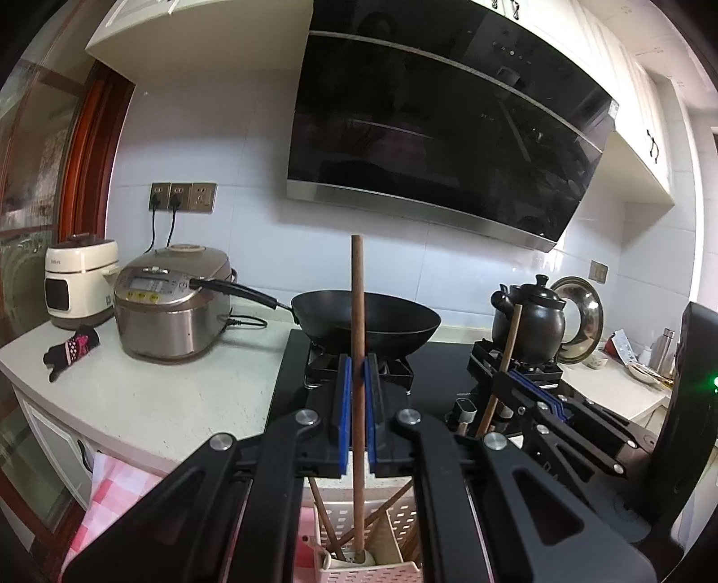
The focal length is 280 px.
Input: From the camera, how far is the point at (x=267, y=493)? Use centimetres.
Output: Approx. 5.0 cm.
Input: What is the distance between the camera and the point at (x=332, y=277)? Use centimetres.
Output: Approx. 83.5 cm.
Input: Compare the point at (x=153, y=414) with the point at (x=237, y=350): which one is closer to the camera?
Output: The point at (x=153, y=414).
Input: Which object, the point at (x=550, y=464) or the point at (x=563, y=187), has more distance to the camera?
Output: The point at (x=563, y=187).
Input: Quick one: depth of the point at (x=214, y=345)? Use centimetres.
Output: Approx. 59.9 cm.
